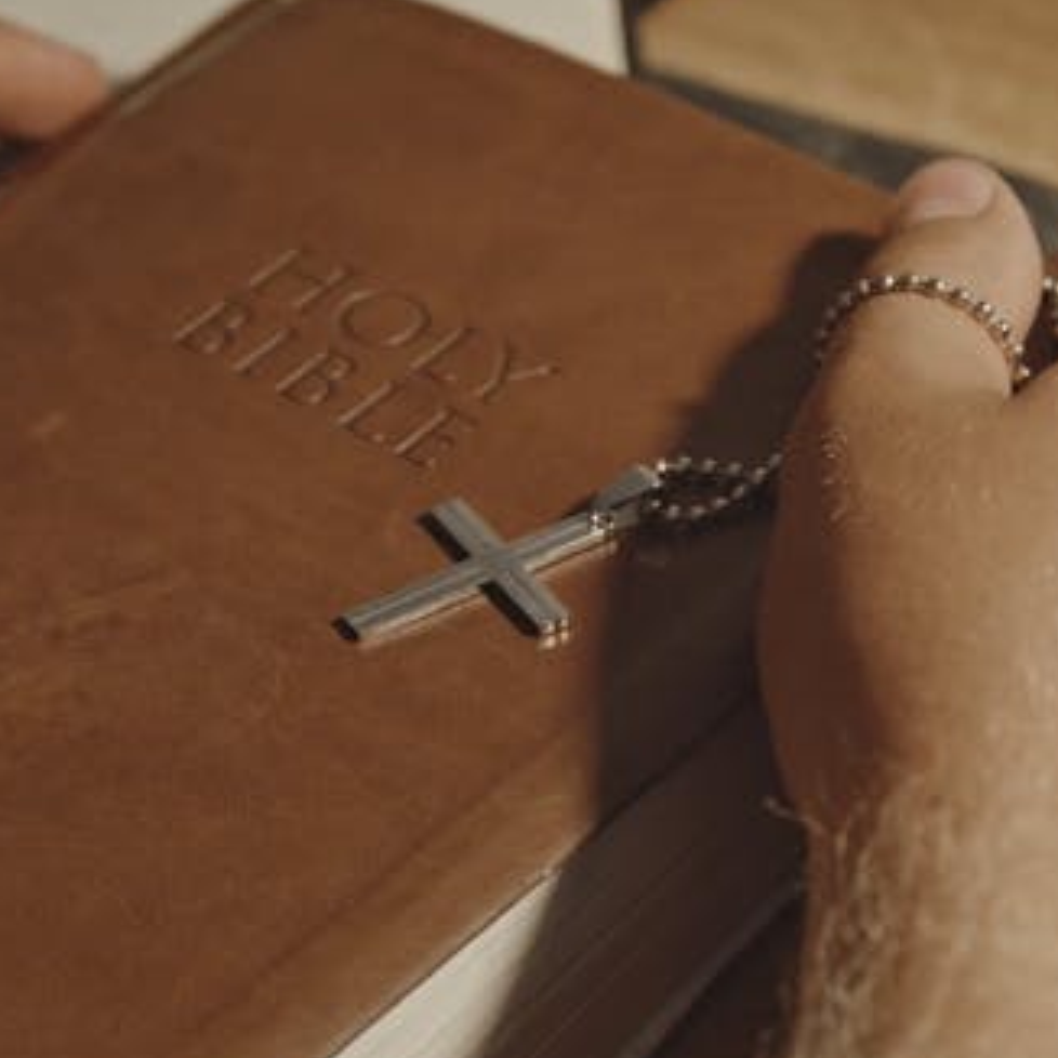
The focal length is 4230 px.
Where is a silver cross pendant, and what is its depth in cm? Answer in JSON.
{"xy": [504, 563], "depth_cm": 48.3}
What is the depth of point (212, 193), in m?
0.540
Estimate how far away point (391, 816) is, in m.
0.462
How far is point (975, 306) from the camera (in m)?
0.499
